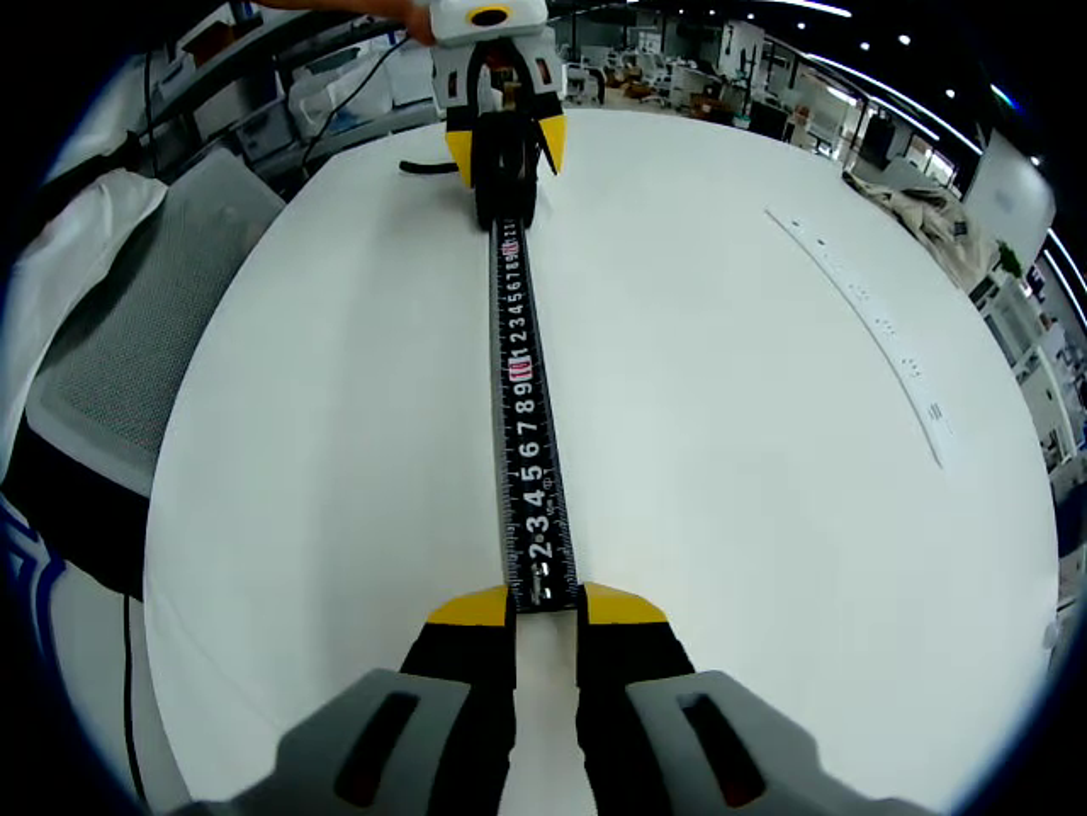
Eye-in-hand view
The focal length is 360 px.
The distance between the camera and the black tape measure @ column 540, row 573 comes out to 12 cm.
The black tape measure @ column 540, row 573 measures 2 cm across.
